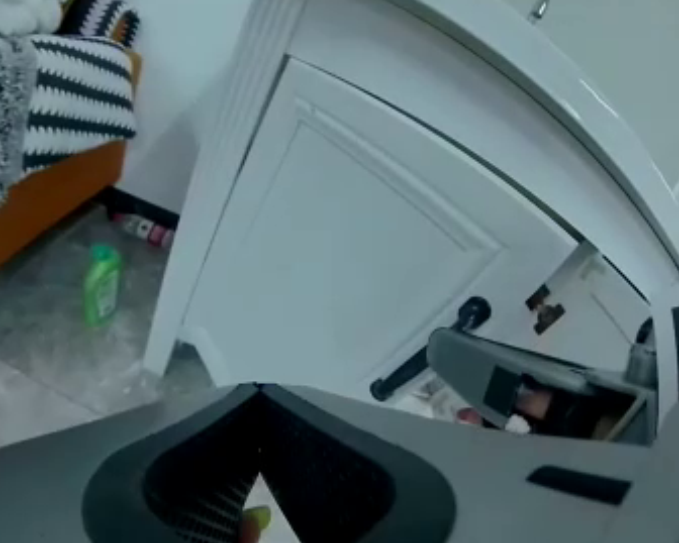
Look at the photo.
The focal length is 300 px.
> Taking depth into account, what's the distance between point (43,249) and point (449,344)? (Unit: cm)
94.0 centimeters.
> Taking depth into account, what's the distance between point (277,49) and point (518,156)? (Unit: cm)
30.8 centimeters.
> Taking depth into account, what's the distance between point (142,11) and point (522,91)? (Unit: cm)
84.2 centimeters.
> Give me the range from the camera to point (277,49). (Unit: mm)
254 millimeters.
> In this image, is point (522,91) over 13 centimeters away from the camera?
Yes.
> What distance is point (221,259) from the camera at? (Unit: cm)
39.5 centimeters.
